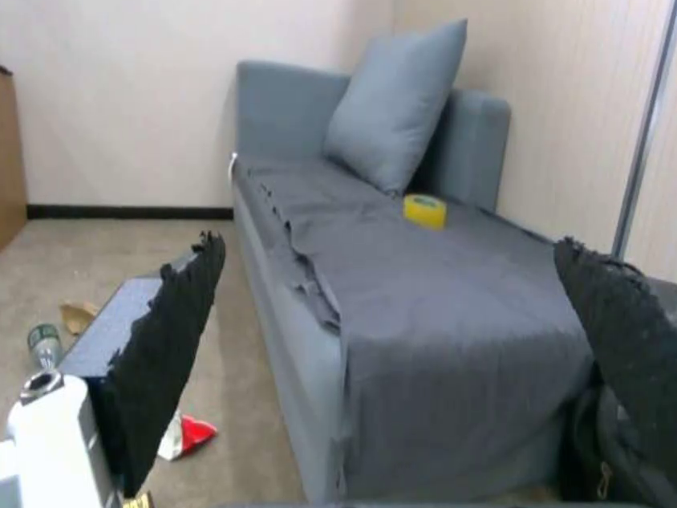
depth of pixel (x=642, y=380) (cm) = 8.3
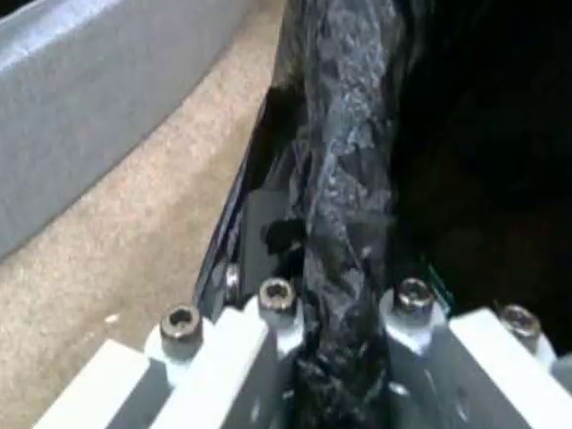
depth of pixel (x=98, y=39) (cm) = 48.9
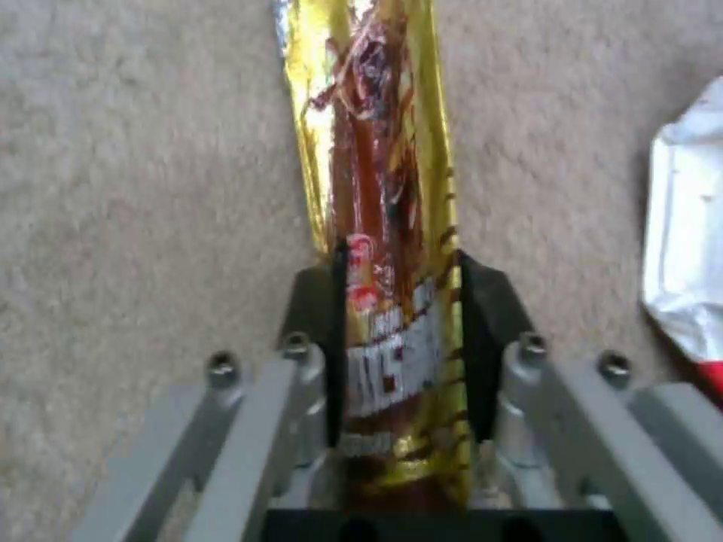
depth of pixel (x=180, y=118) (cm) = 12.6
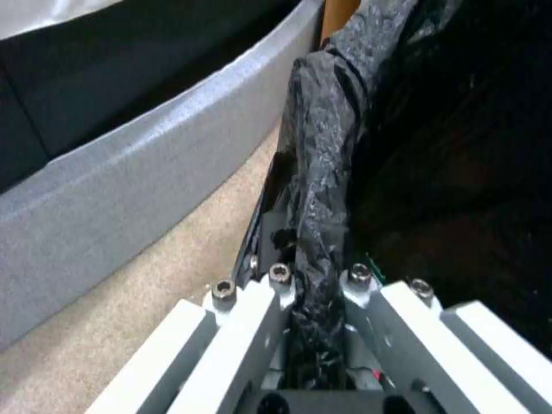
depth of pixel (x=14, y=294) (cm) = 39.0
